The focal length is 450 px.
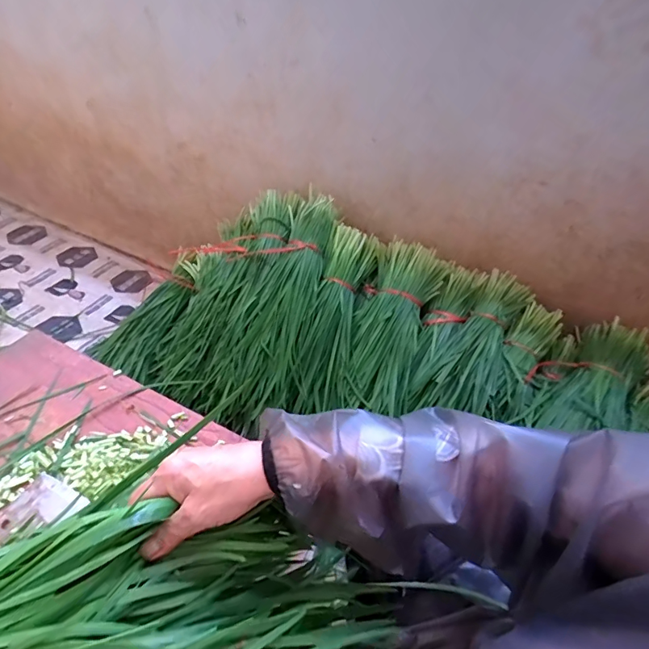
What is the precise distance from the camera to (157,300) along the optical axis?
4.147 feet

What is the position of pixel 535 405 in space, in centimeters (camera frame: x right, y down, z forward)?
(41.4, 15.9, 88.6)

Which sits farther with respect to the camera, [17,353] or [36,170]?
[36,170]

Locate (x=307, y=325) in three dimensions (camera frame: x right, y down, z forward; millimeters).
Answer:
(-35, 3, 948)

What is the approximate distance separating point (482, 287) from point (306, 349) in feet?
1.345

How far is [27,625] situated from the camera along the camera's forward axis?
0.293 meters

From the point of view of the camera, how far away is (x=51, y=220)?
70.09 inches

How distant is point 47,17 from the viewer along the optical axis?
123.7 cm

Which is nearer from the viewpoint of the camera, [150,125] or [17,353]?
[17,353]

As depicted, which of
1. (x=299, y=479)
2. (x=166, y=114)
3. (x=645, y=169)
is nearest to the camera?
(x=299, y=479)

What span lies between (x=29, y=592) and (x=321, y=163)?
39.39 inches

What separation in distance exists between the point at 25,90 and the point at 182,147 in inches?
25.25

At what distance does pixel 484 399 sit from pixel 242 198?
858 mm

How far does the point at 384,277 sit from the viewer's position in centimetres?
103.5

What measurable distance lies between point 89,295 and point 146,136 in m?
0.538

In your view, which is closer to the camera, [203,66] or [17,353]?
[17,353]

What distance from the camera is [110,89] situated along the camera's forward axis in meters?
1.292

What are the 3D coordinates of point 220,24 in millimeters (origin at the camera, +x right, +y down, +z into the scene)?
(-238, -688, 1037)

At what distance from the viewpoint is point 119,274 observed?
1559mm

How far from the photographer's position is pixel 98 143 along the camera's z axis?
1.437 m

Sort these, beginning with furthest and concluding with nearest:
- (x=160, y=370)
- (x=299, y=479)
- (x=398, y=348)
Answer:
(x=160, y=370), (x=398, y=348), (x=299, y=479)

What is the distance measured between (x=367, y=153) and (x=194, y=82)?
1.687 feet

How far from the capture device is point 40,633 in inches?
11.56
